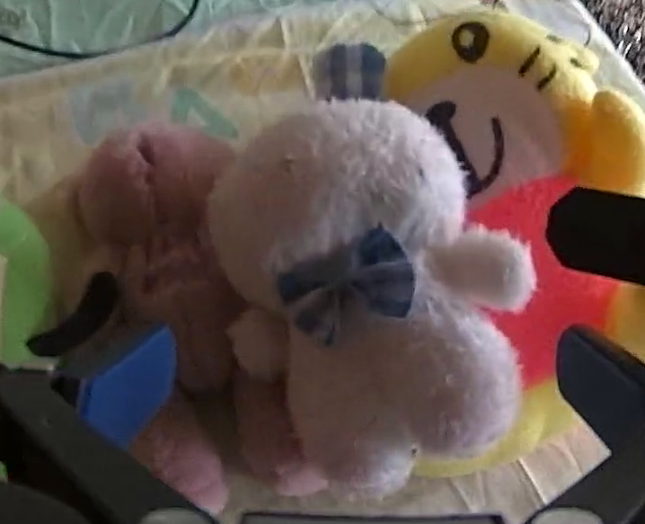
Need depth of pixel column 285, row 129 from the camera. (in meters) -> About 0.189 m.
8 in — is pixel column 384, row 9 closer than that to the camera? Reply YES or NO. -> NO
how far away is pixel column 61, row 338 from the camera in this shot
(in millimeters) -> That's 203 mm.
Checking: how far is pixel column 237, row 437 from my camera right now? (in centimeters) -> Maybe 23.7 cm.
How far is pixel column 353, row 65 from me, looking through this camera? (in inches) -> It's roughly 9.9 in from the lens.
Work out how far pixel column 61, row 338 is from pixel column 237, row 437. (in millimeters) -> My estimate is 73 mm.
